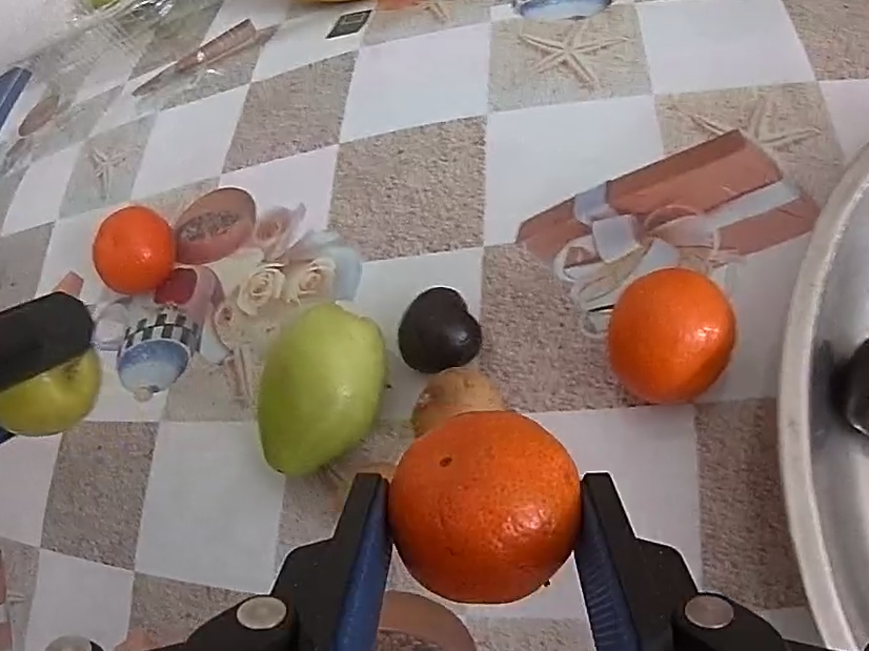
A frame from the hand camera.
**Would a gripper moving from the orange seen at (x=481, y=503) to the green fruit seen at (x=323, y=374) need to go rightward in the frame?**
No.

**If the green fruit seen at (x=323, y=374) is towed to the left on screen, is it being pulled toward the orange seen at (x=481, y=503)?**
No.

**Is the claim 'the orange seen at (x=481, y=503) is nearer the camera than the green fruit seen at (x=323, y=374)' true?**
Yes.

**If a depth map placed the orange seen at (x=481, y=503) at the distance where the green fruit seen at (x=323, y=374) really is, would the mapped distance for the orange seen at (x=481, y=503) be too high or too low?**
Too high.

